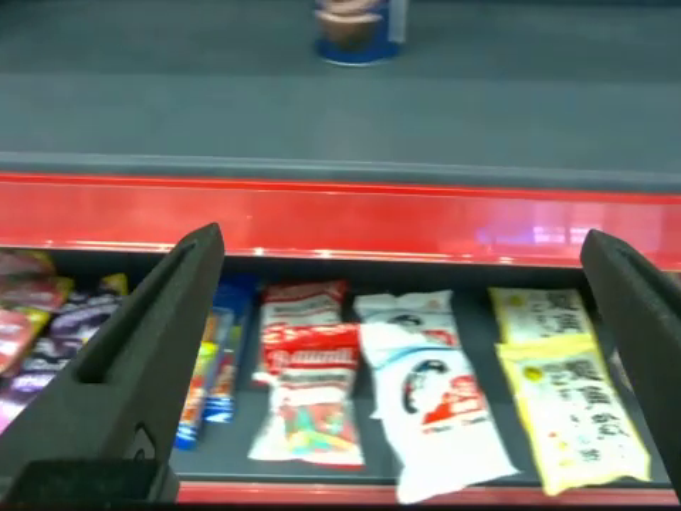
From the look of it, the spot at (179,53) is 32.5 cm from the camera.
From the look of it, the spot at (231,470) is 46.5 cm from the camera.
From the look of it, the spot at (199,405) is 49.5 cm from the camera.
From the look of it, the spot at (0,165) is 22.5 cm from the camera.
From the look of it, the spot at (487,114) is 24.7 cm from the camera.
